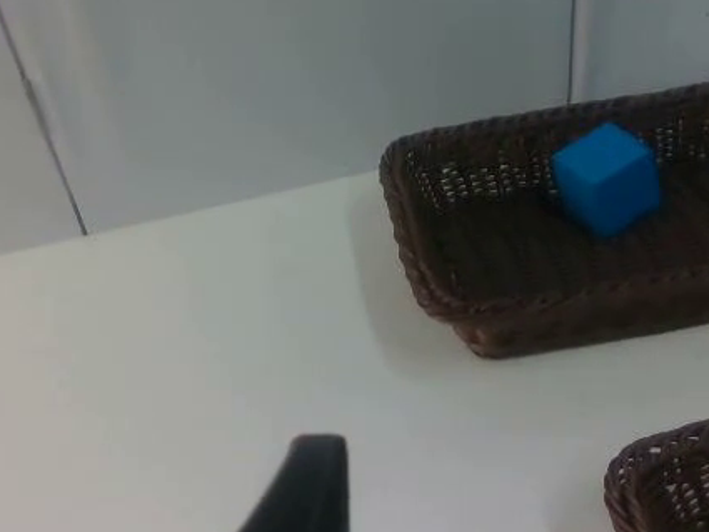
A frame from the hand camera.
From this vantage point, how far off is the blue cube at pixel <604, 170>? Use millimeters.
Somewhere near 685 mm.
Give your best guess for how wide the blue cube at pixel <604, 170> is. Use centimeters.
7.1 cm wide.
